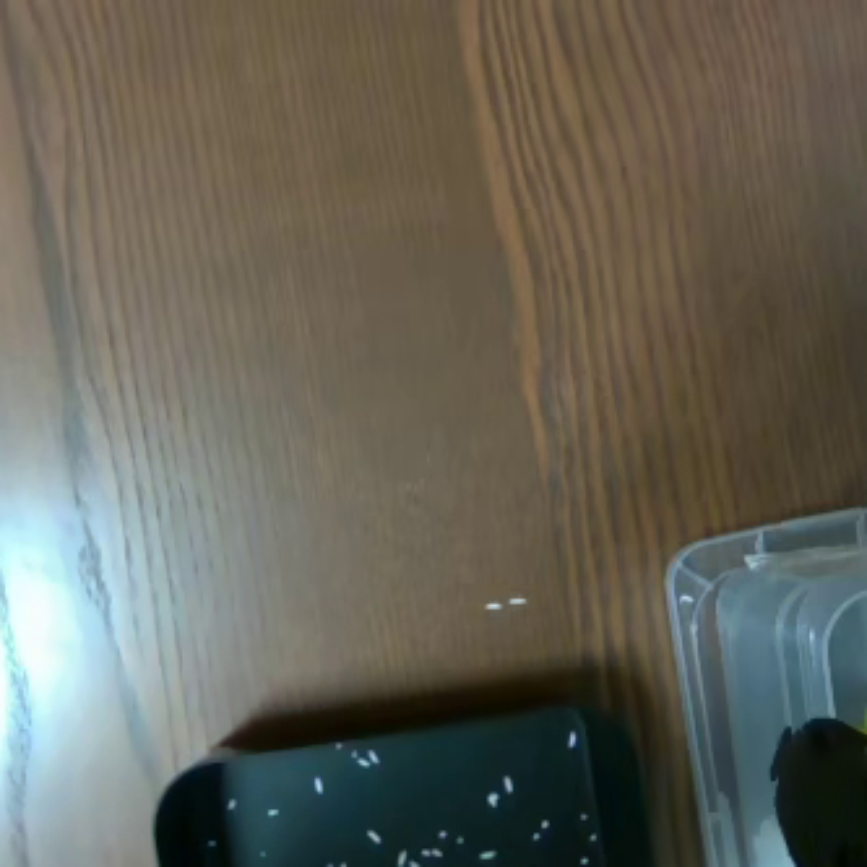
Query: Where does the black tray seen at (214, 831) sit relative to the end effector, in its frame, along all three axes?
Result: 66 millimetres left, 223 millimetres down and 183 millimetres forward
